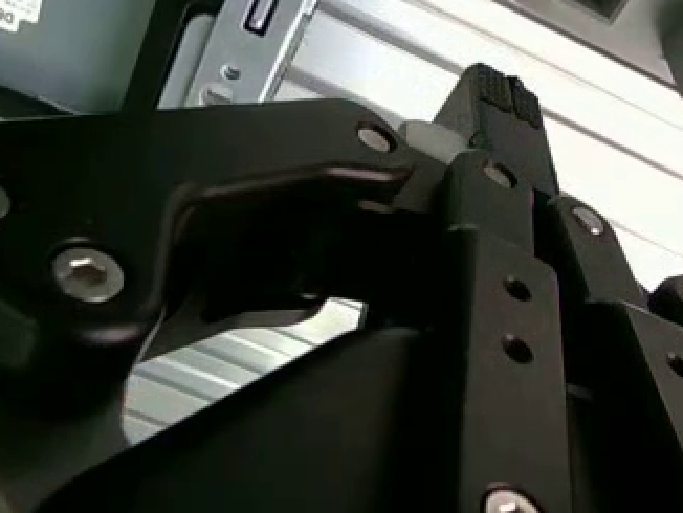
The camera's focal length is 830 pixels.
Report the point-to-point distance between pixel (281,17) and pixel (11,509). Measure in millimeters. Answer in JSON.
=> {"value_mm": 142}
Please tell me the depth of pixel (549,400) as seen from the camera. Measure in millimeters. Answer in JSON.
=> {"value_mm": 80}
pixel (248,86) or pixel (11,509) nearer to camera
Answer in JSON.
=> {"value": "pixel (11,509)"}
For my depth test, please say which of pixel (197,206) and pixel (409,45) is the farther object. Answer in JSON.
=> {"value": "pixel (409,45)"}
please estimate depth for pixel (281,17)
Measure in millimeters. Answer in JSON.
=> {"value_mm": 188}
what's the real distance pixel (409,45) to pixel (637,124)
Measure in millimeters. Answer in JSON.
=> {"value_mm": 116}
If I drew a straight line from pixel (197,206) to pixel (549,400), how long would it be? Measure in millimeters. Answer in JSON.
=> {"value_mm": 42}
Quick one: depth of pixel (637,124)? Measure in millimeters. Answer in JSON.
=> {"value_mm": 379}
